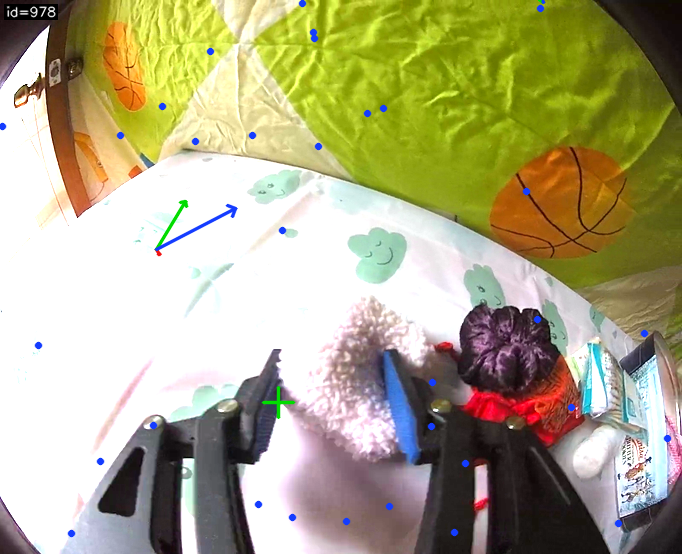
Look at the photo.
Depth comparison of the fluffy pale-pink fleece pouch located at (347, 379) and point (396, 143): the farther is point (396, 143).
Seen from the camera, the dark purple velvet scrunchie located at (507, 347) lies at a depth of 4.3 inches.
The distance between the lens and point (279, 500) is 3.3 inches.
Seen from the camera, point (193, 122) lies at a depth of 8.9 inches.
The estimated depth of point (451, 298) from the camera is 6.9 inches.
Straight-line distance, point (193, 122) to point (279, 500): 13.8 inches.
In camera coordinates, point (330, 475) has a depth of 3.7 inches.
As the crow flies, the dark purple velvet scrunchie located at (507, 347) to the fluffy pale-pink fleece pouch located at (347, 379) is 3.3 inches.
